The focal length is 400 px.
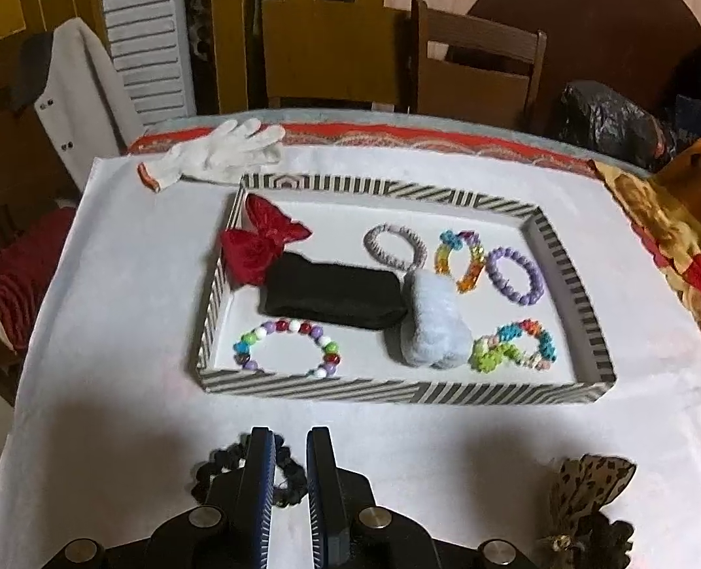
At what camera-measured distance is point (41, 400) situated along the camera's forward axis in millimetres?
236

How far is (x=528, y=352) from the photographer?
1.078ft

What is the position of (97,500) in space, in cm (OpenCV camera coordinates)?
(-16.5, 14.0, 19.8)

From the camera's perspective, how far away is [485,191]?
497mm

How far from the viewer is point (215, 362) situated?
280 mm

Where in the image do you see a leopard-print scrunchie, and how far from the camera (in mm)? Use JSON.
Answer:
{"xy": [586, 513], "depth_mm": 209}

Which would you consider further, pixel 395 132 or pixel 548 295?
pixel 395 132

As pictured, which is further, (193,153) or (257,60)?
(257,60)

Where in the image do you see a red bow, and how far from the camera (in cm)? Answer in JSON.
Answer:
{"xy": [261, 242], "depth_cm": 33.6}

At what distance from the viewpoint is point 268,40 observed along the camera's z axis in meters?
0.84

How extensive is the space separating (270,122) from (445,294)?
40.0 cm

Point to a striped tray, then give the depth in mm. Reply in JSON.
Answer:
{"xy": [397, 392], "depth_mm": 265}

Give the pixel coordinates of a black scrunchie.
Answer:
(217, 465)

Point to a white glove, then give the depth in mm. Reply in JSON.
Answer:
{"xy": [220, 150], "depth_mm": 469}

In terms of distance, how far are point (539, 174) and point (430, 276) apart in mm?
381

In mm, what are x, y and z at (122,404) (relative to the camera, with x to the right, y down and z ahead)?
(-164, 85, 248)

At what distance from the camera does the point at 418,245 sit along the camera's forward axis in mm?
389

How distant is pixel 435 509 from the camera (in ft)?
0.76

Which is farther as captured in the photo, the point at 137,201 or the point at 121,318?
the point at 137,201

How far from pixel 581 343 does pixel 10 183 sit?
1.18 meters

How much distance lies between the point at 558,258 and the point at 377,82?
75.7 centimetres

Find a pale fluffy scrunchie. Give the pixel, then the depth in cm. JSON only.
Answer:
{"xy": [433, 326], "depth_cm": 28.1}

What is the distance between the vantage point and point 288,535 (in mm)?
209
